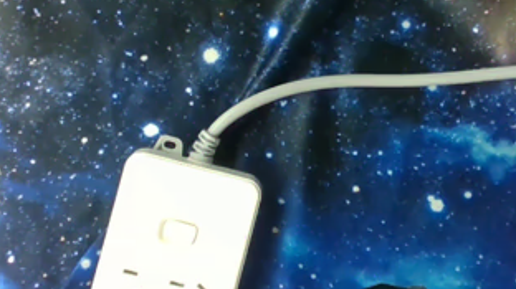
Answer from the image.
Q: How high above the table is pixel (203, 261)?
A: Roughly 2.6 cm.
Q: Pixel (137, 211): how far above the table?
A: Roughly 2.6 cm.
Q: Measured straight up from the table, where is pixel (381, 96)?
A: Roughly 0.0 cm.
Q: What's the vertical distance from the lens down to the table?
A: Roughly 41.8 cm.
